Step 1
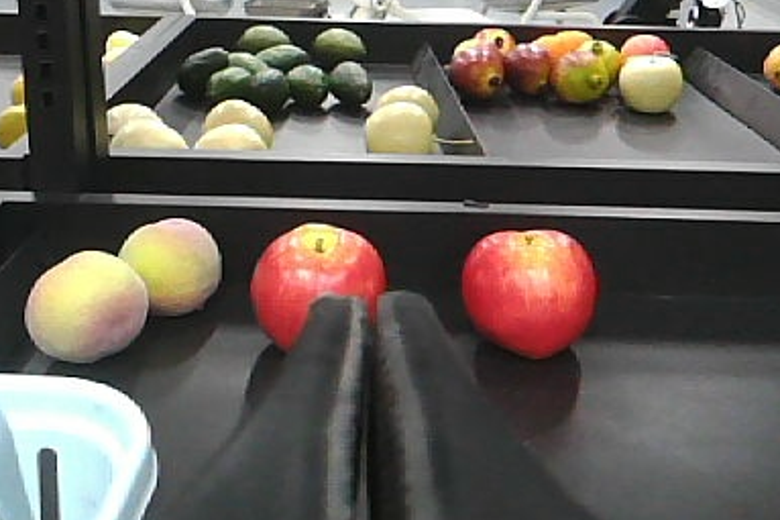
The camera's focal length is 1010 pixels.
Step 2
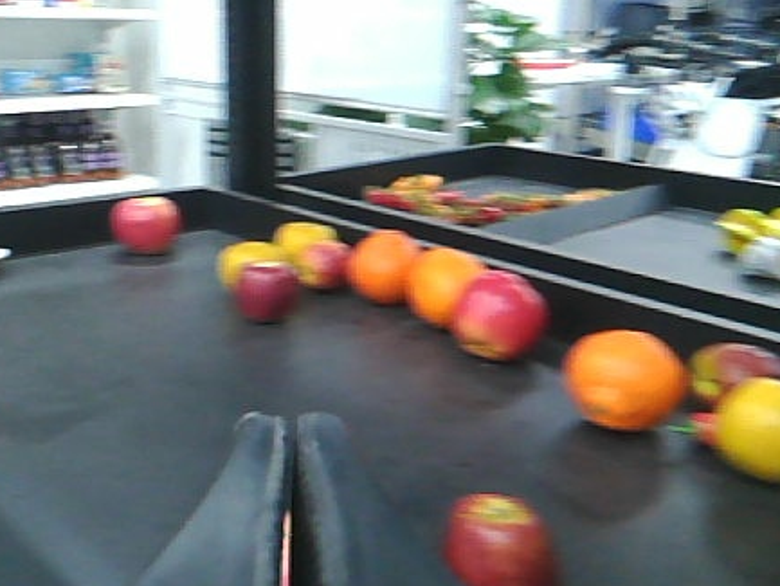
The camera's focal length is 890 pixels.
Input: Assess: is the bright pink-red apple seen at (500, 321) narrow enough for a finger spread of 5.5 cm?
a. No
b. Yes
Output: a. No
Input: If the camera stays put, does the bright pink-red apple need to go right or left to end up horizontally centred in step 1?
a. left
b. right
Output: a. left
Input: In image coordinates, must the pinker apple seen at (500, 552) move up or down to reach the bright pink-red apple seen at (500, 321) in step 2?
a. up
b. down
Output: a. up
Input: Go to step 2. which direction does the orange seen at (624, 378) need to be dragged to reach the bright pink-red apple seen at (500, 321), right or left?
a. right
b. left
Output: b. left
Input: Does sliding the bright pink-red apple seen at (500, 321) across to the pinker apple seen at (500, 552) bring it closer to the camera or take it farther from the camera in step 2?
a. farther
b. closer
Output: b. closer
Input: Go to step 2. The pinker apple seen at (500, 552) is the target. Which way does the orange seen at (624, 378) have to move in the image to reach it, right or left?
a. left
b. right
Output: a. left
